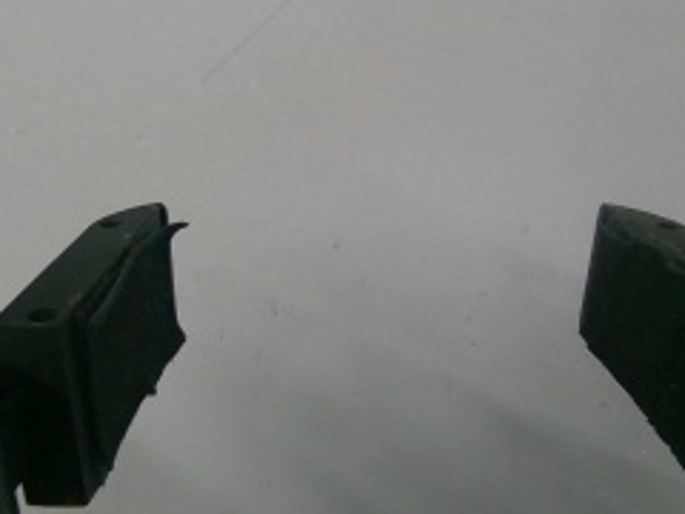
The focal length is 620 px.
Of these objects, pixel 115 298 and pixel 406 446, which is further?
pixel 406 446

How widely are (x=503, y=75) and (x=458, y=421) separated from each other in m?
0.107

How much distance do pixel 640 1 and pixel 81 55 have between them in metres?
0.191

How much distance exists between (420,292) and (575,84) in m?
0.082

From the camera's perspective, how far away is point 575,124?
165 mm

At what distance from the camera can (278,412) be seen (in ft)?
0.422

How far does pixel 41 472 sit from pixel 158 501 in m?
0.055

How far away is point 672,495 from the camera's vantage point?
0.362 ft

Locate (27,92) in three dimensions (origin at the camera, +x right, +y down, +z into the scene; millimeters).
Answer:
(-110, -57, 211)

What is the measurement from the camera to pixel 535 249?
144mm

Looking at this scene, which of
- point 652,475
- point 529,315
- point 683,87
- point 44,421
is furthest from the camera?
point 683,87

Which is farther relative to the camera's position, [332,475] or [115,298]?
[332,475]

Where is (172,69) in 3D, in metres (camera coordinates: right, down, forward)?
(-0.058, -0.063, 0.206)

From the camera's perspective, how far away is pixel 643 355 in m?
0.087

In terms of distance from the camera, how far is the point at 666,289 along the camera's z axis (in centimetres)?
8.1

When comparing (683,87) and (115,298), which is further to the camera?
(683,87)

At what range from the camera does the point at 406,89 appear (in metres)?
0.184

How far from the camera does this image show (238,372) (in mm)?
136

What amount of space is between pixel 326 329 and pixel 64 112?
4.94 inches

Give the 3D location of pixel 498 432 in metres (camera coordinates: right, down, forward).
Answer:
(0.030, 0.033, 0.121)

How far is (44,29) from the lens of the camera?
23.5 centimetres

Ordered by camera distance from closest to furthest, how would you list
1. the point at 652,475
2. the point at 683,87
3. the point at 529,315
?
the point at 652,475 < the point at 529,315 < the point at 683,87

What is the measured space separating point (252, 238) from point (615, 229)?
9.1 centimetres
